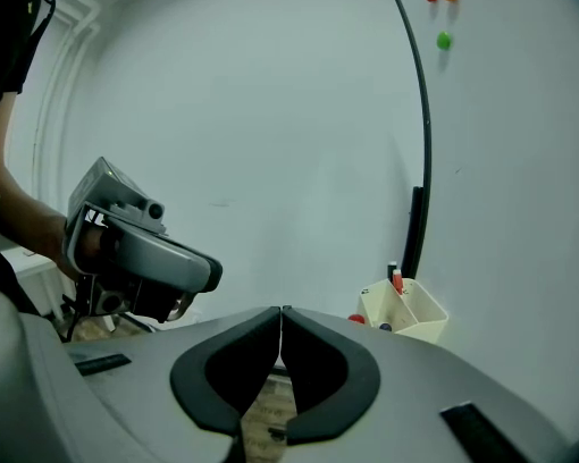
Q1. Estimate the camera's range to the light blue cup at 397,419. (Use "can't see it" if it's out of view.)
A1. can't see it

Q2. What depth would a depth sensor at the camera report for point 141,141?
A2. 71.4cm

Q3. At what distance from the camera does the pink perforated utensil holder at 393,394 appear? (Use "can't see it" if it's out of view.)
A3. can't see it

Q4. Give the pixel coordinates of a whiteboard marker. (Use "can't see it" if it's out of view.)
A4. 397,280

Q5. Point 211,295 closer than 50cm to the lens?
A5. no

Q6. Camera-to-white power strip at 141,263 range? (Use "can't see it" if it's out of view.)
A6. can't see it

